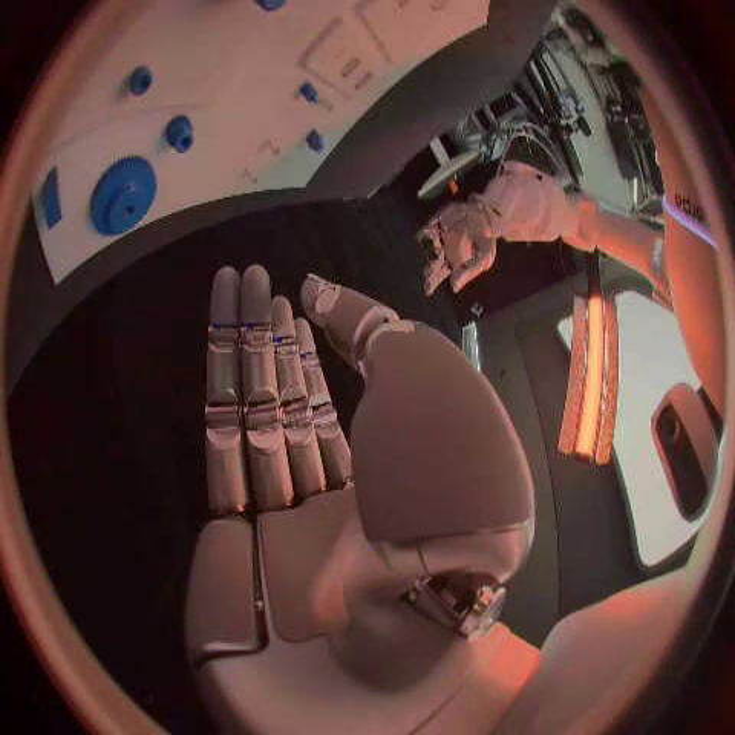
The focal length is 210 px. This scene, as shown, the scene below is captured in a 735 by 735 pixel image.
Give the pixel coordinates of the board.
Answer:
(276, 92)

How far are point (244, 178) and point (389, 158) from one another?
418mm

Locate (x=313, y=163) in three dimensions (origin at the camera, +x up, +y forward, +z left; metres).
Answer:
(0.263, 0.263, 0.081)

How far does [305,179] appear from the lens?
29.3cm

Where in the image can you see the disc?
(123, 193)

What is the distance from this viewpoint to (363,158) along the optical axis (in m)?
0.359

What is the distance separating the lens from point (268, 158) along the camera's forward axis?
18.8 centimetres

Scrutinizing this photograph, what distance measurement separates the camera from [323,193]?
392mm

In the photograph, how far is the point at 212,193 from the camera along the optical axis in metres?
0.162

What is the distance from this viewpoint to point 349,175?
395 millimetres

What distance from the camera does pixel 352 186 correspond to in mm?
466

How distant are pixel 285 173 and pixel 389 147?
0.949 ft

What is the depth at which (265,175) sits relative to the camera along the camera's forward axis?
211 mm

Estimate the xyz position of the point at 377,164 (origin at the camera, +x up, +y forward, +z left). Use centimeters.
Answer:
(41.8, 43.1, -3.7)
